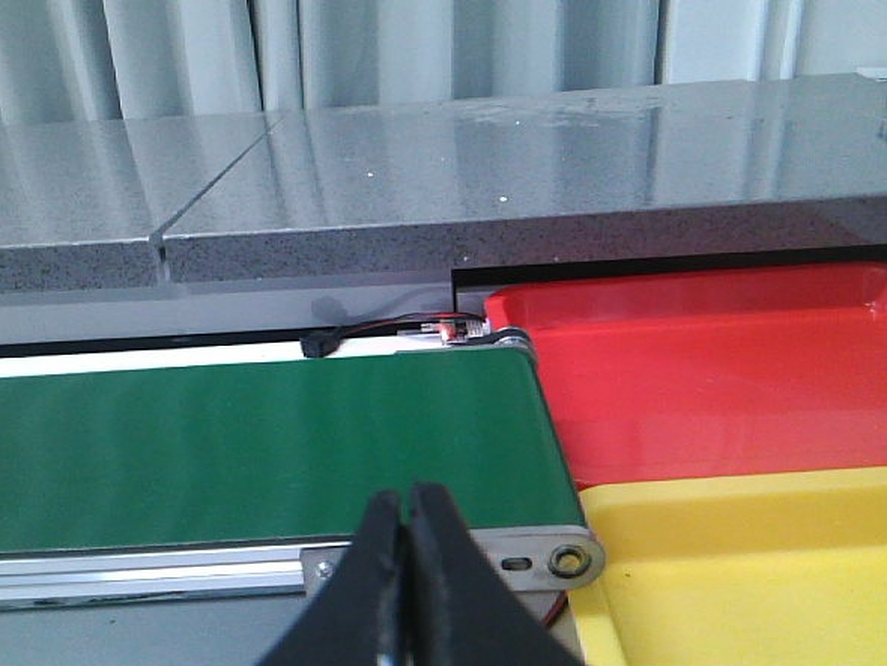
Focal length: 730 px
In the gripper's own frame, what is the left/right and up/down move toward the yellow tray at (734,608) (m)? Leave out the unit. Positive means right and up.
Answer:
(0.139, -0.145)
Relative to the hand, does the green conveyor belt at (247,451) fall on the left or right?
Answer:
left
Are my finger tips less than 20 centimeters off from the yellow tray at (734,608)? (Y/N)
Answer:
N
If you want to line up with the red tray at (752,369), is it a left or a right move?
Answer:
right
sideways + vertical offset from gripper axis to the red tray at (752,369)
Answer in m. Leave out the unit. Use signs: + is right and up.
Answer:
(0.236, -0.121)
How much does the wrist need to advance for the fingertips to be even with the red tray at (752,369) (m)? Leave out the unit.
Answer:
0.362
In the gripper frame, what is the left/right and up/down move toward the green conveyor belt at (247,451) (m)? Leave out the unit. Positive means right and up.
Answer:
(-0.072, -0.091)
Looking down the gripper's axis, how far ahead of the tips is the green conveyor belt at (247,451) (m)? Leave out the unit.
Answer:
0.197
